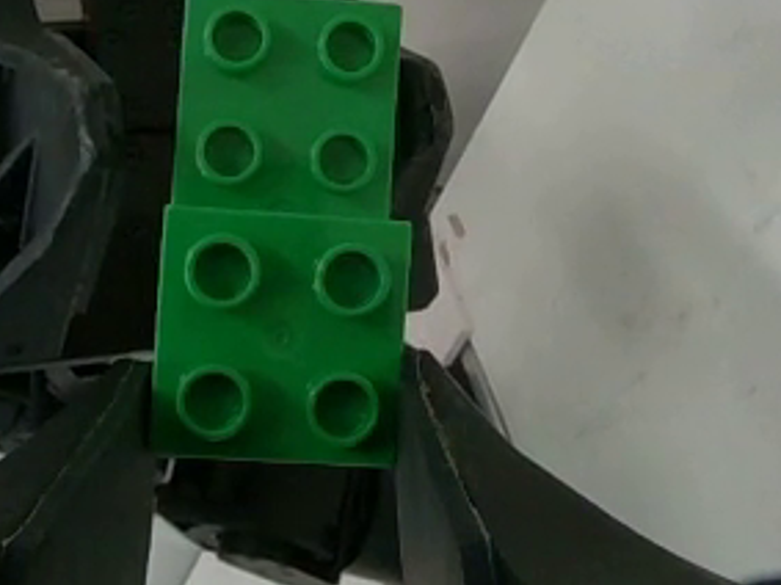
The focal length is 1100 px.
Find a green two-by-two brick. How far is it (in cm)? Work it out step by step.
Location: (285, 280)
Edges: (167, 219), (410, 238)
Apparent size = sqrt((410 - 167)^2 + (238 - 219)^2) = 244 px
Real size ≈ 3.1 cm
Distance = focal length * real size / apparent size = 1100 * 3.1 / 244 = 14.0 cm
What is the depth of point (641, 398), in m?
0.44
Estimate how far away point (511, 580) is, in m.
0.07
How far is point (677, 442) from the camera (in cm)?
40.7
